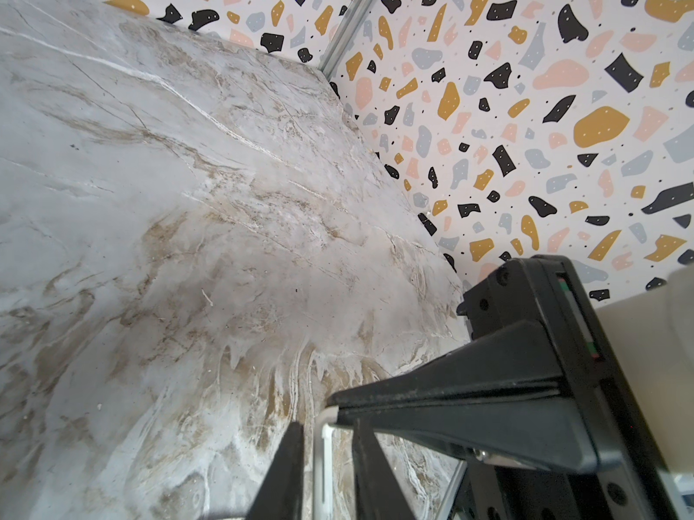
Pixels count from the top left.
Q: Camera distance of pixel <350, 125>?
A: Around 657 mm.
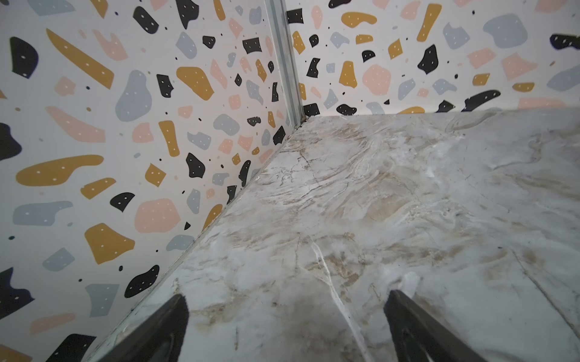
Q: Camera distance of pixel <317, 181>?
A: Around 323 mm.
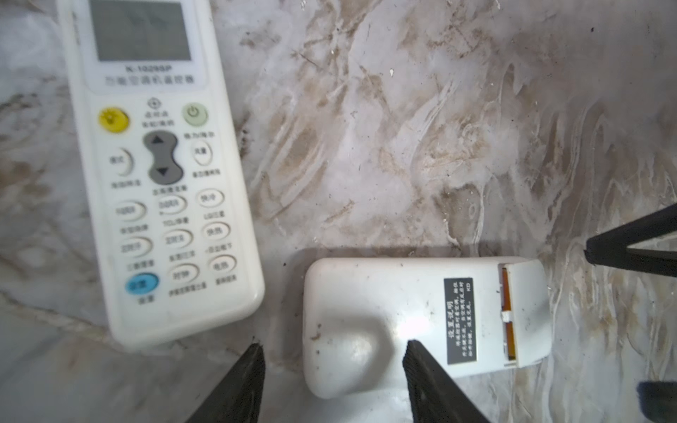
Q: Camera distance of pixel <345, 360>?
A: Around 100 mm.
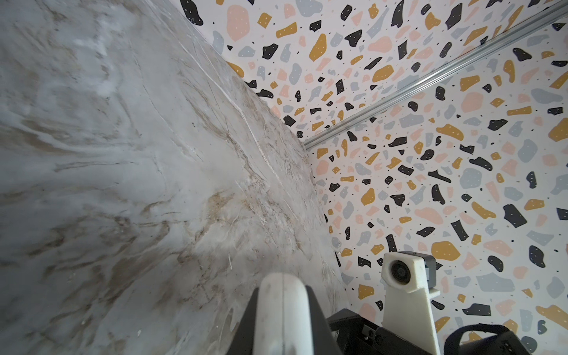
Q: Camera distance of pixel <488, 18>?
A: Around 537 mm.
